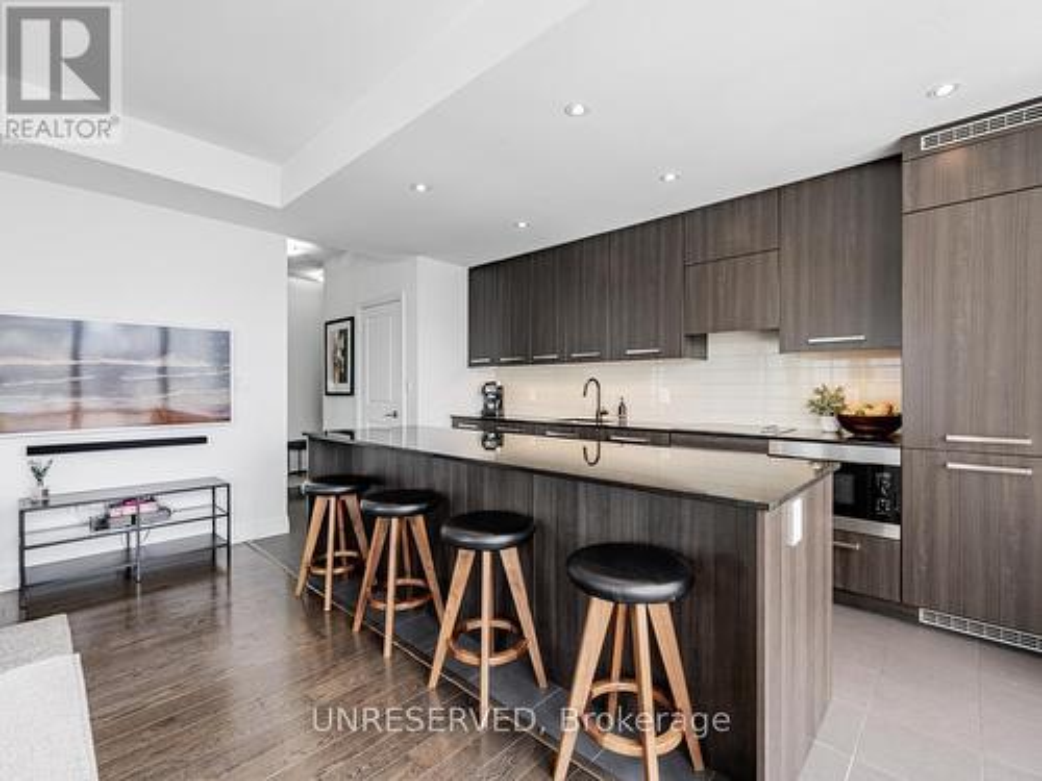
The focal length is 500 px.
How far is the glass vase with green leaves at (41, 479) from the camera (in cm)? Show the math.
Edges: (41, 458), (42, 503)
Actual span ≈ 27.9 cm
Span in pixels = √((42 − 41)² + (503 − 458)²) = 45 px
Depth = focal length × actual span / span in pixels = 500 × 27.9 / 45 = 310.0 cm
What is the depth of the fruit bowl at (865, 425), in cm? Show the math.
Edges: (839, 425), (901, 425)
Actual span ≈ 35.2 cm
Span in pixels = 901 − 839 = 62 px
Depth = focal length × actual span / span in pixels = 500 × 35.2 / 62 = 283.9 cm
